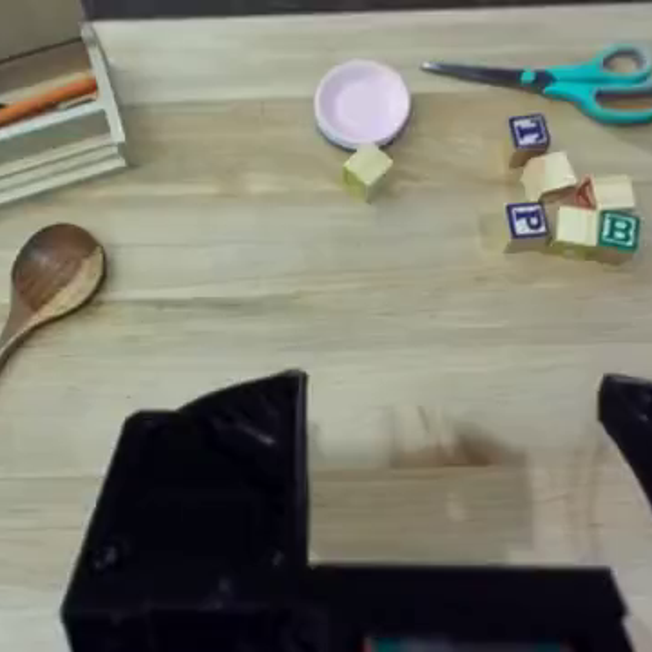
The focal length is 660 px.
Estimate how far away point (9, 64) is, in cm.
55.0
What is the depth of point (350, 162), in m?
0.52
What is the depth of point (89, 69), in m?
0.58
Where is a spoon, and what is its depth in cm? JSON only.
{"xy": [57, 268], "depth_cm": 52.5}
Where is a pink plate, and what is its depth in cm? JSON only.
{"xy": [363, 96], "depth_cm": 56.4}
